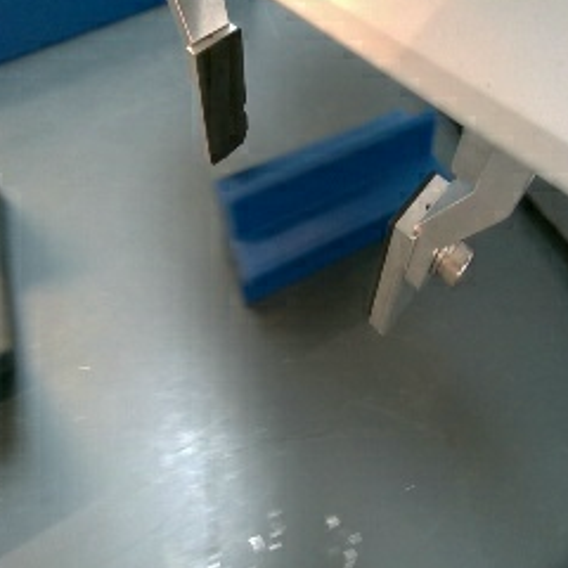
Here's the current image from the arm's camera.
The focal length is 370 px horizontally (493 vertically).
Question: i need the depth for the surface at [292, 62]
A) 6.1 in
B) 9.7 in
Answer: B)

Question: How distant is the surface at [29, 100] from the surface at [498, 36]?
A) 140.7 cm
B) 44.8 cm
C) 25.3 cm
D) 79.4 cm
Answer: C)

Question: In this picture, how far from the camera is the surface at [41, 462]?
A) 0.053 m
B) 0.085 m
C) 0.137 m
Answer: C)

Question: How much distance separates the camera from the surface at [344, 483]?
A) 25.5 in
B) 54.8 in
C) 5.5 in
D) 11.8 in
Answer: C)

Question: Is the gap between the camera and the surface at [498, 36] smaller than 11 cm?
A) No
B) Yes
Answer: B)

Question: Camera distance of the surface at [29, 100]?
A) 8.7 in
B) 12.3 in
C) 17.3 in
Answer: A)

